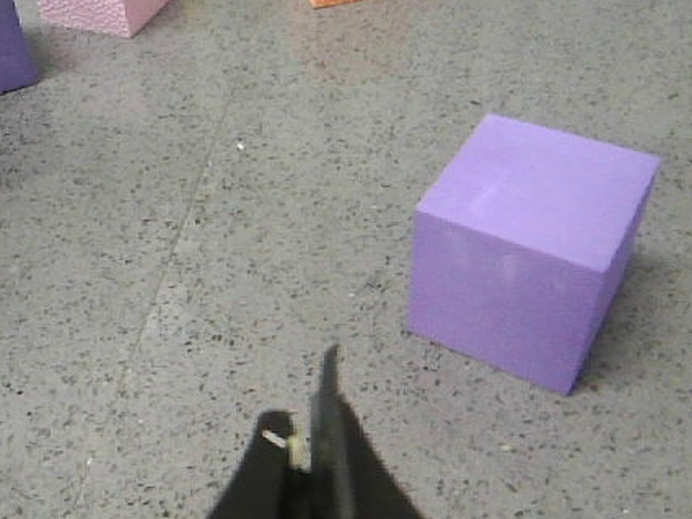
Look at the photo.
camera-nearest of the surface at (476,505) and the surface at (258,505): surface at (258,505)
camera-nearest of the surface at (329,379) and the surface at (556,388): surface at (329,379)
camera-nearest of the surface at (100,77) and the surface at (246,178): surface at (246,178)
the surface at (569,95) observed depth (millimetres): 402
point-to-point distance the surface at (329,379)–the surface at (246,178) (millimetres): 258
